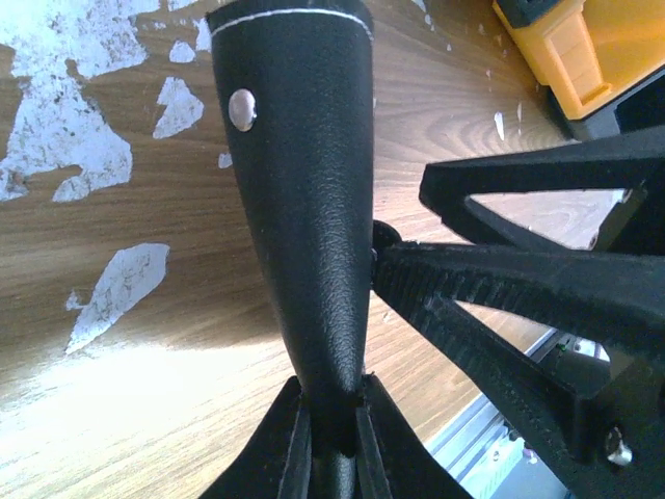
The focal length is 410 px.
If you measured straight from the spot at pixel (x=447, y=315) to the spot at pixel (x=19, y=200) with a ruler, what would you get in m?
0.106 m

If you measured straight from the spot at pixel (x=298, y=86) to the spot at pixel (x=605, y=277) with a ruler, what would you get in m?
0.064 m

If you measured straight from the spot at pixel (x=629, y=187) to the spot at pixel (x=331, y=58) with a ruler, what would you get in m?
0.096 m

